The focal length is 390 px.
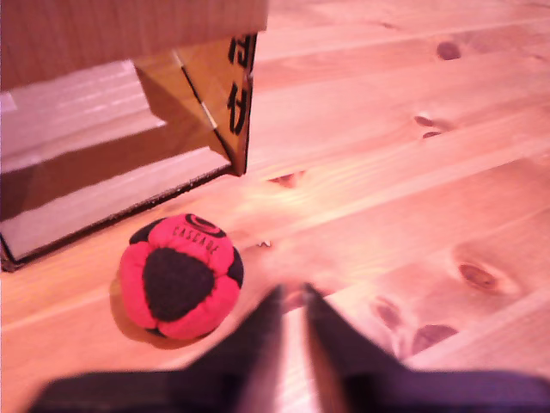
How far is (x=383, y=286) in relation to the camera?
22.6 cm

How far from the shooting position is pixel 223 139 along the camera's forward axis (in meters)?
0.258

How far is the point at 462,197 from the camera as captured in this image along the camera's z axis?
0.920 feet

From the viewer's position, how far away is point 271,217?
248 millimetres

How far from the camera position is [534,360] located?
0.208 metres

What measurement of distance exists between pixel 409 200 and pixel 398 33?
246 mm

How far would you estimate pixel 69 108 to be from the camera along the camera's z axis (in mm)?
221

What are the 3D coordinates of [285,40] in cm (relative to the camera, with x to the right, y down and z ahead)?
(0.8, -16.9, 38.9)

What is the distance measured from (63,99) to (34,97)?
0.014 meters

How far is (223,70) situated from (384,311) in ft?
0.533

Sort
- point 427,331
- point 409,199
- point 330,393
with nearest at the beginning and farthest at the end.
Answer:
point 330,393 < point 427,331 < point 409,199

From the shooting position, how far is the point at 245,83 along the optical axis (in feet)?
0.697

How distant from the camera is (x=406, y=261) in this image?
23.9 cm

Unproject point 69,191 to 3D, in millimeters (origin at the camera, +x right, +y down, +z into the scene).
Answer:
(-115, -10, 215)

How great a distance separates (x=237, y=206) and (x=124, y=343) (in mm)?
103

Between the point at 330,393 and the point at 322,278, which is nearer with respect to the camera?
the point at 330,393

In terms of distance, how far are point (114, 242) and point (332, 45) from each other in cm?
29.4

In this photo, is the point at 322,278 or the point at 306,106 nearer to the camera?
the point at 322,278

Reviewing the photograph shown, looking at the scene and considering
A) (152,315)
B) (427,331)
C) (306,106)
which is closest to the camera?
(152,315)

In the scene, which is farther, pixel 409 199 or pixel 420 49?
pixel 420 49

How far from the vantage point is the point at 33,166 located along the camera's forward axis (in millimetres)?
209

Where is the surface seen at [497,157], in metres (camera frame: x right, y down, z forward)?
(0.176, -0.042, 0.314)

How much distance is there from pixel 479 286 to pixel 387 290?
59 mm
